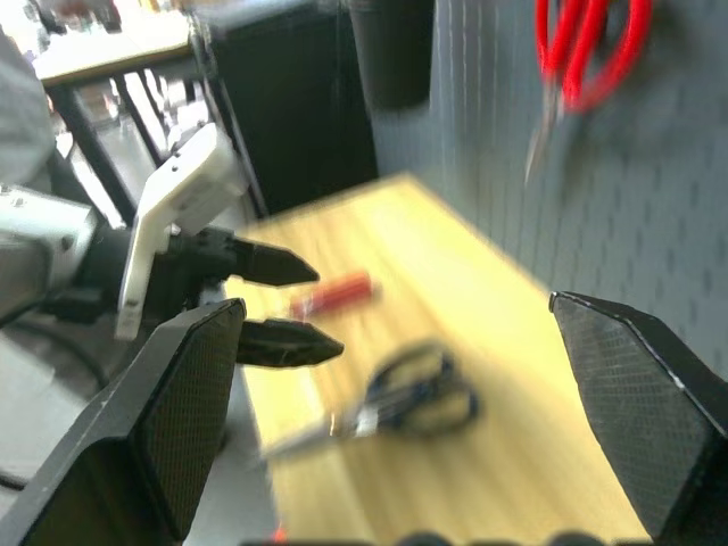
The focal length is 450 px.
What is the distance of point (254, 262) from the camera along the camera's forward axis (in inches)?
11.55

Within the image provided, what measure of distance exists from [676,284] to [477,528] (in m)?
0.196

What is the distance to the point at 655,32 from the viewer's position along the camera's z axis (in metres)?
0.225

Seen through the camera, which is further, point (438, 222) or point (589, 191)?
point (438, 222)

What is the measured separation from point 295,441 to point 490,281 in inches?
9.34

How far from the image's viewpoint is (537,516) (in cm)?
27.1

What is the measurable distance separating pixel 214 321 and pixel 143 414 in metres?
0.028

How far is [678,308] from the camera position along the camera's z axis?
28.2 centimetres

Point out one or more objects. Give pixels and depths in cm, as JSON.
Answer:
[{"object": "screwdriver", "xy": [329, 295], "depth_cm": 44.4}]

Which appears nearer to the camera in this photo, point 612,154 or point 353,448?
point 612,154

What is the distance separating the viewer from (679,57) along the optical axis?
0.719 feet

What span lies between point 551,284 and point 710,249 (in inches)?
6.38

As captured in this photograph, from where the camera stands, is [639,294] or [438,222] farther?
[438,222]

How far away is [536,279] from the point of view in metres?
0.423

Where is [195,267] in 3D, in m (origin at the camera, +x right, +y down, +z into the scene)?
(-0.088, -0.003, 0.239)

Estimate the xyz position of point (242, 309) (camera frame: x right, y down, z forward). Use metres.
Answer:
(-0.029, 0.009, 0.111)

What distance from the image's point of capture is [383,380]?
14.52 inches

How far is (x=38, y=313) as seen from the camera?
222mm
